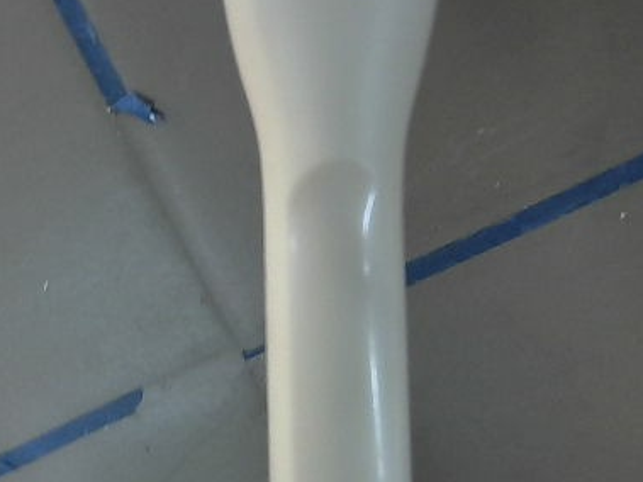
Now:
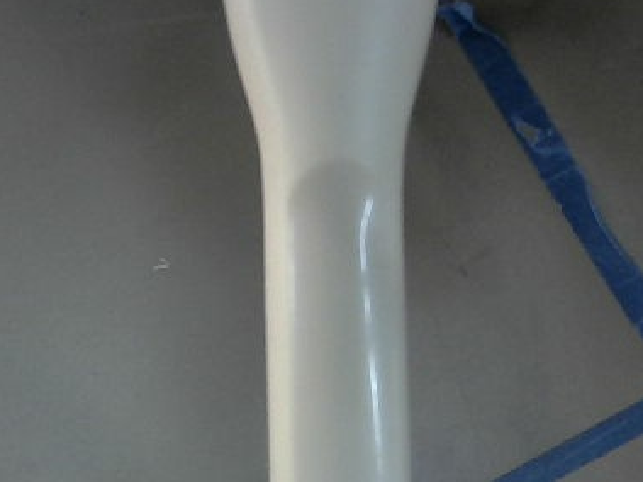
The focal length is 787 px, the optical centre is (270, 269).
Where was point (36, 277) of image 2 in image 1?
out of view
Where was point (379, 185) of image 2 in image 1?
moved
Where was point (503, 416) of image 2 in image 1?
out of view
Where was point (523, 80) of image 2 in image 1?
out of view
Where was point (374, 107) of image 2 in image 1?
moved
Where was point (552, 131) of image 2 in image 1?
out of view
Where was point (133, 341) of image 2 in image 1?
hidden
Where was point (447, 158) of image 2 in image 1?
out of view
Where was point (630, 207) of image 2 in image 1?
out of view
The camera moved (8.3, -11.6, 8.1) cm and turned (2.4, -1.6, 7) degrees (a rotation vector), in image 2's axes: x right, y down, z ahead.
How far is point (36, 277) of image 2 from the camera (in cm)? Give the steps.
In image 1: out of view, so can't triangulate
Depth by eye: about 23.7 cm
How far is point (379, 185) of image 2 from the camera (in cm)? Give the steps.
In image 1: it moved, so can't triangulate
Depth by eye: about 12.3 cm
